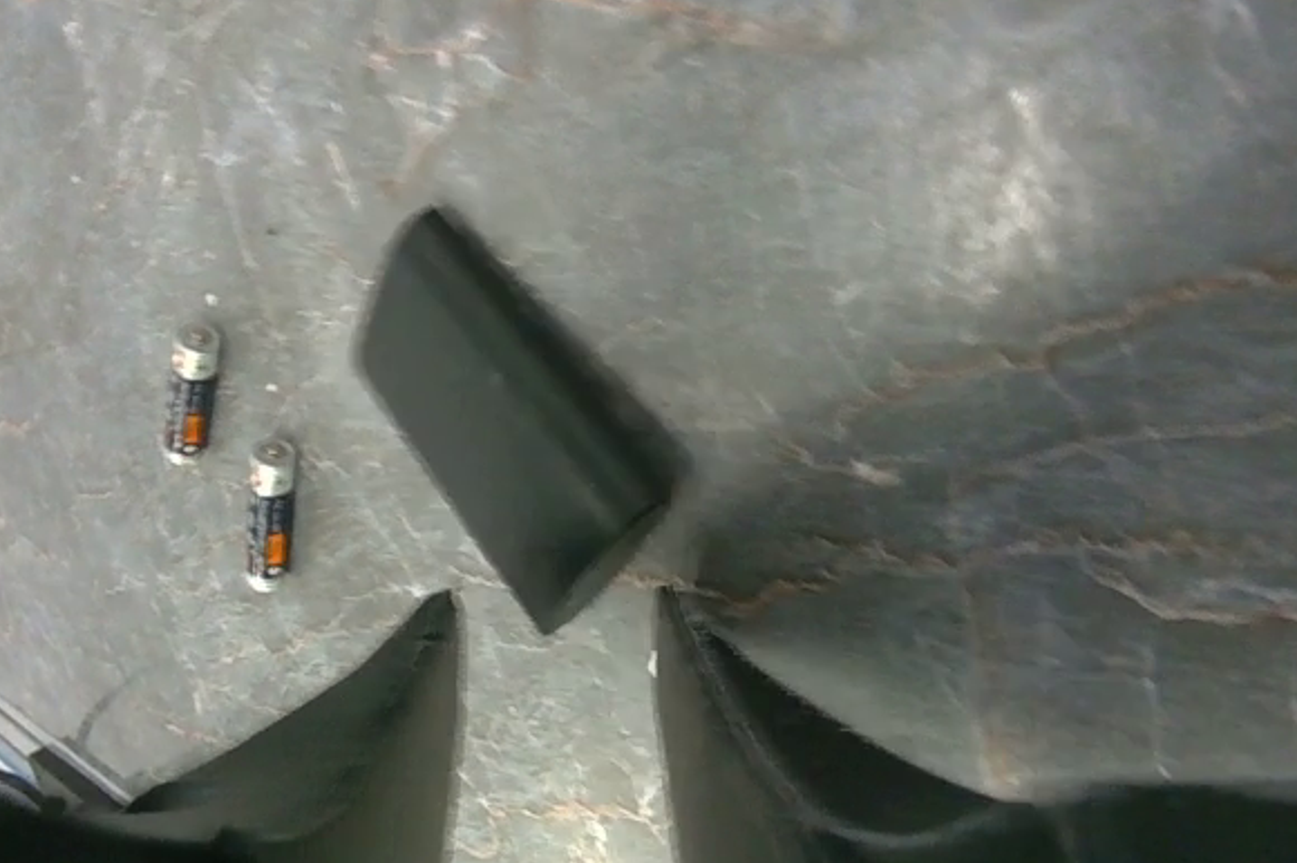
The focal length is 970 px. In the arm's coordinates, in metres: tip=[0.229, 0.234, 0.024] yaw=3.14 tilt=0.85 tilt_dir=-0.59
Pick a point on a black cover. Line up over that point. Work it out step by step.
Black cover: at (517, 416)
Where the gripper would land: (572, 604)
Offset right in the picture ≈ -0.012 m
Offset up in the picture ≈ 0.028 m
Picture right, in the arm's axes = (cos(yaw), sin(yaw)) = (cos(3.14), sin(3.14)) = (-1.000, 0.002)
Picture up, in the arm's axes = (-sin(yaw), cos(yaw)) = (-0.002, -1.000)
Move = offset right · picture right + offset up · picture up = -0.012 · (-1.000, 0.002) + 0.028 · (-0.002, -1.000) = (0.012, -0.028) m
Goal = tip + move = (0.229, 0.234) + (0.012, -0.028) = (0.241, 0.206) m
Length of the move = √(0.012² + (-0.028)²) = 0.030 m
Lined up already (within 0.02 m)? 0.030 ≥ 0.02, so no
